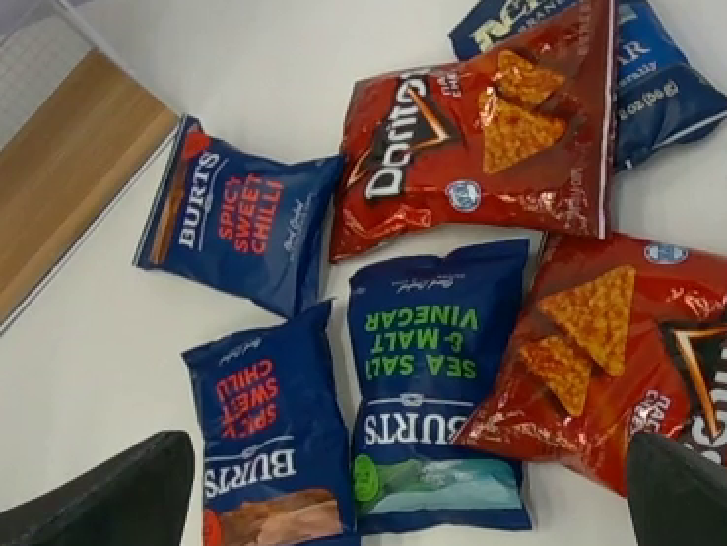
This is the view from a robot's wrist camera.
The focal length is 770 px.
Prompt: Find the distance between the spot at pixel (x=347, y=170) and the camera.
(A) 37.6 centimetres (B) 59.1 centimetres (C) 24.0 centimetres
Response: (B)

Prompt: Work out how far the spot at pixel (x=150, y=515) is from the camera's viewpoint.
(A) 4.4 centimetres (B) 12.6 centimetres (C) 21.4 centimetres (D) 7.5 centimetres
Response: (B)

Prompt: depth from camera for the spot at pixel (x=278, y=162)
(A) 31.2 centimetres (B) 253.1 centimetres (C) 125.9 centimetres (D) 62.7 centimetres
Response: (D)

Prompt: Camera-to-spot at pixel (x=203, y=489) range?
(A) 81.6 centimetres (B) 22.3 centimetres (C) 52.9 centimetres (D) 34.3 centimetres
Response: (C)

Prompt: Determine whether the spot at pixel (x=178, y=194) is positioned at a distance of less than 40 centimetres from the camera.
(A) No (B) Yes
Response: (A)

